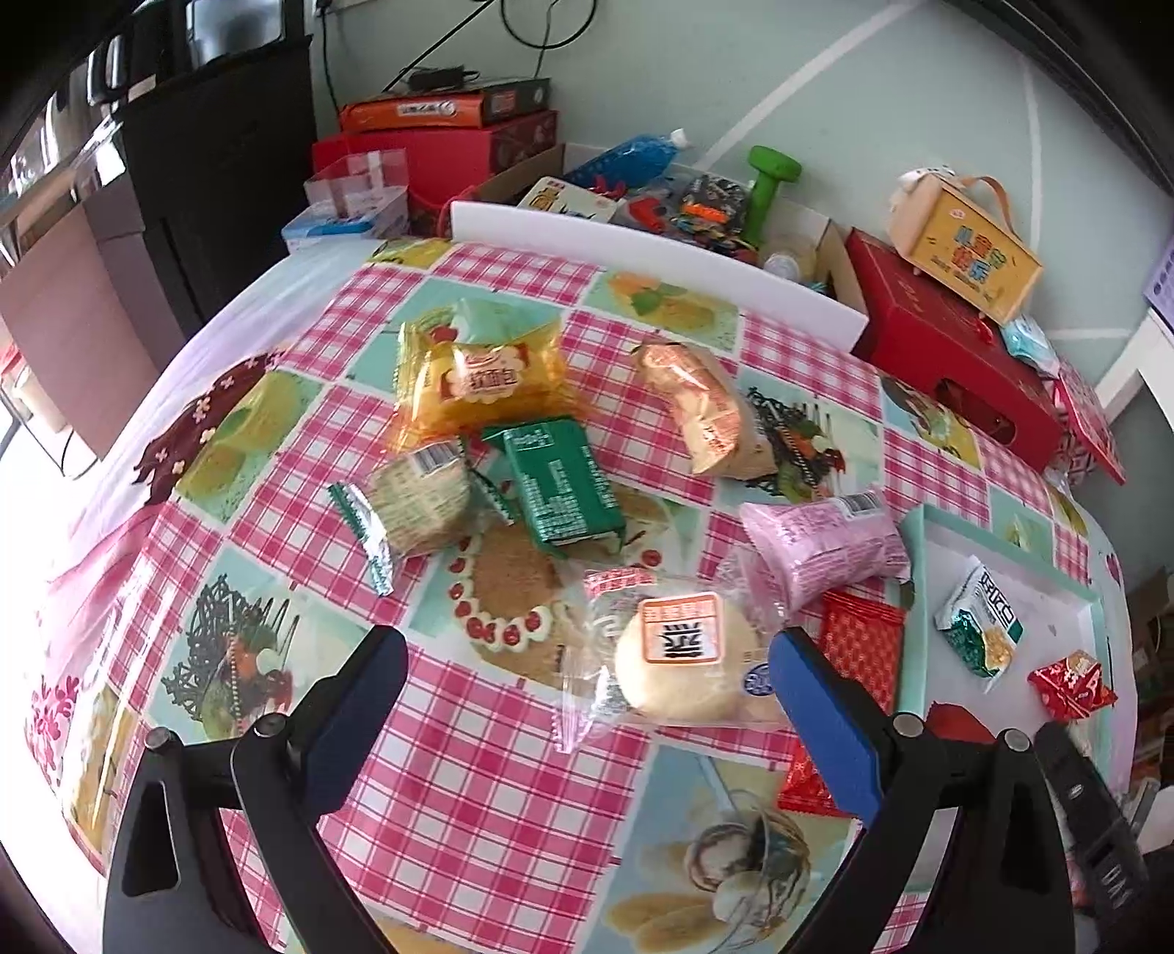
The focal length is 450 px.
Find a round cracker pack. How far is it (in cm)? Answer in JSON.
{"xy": [418, 503], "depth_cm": 19.8}
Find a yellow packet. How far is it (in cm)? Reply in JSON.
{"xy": [480, 375], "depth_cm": 21.5}
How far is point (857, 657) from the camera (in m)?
0.19
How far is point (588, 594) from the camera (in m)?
0.18
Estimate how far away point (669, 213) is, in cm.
45.5
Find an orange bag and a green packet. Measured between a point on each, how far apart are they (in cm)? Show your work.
Orange bag: pixel (704, 412), depth ≈ 22.4 cm
Green packet: pixel (561, 485), depth ≈ 20.6 cm
Gap across the image ≈ 8.2 cm
Depth gap = 22.4 - 20.6 = 1.8 cm
Distance = sqrt(gap across the image^2 + depth gap^2) = sqrt(8.2^2 + 1.8^2) = 8.4 cm
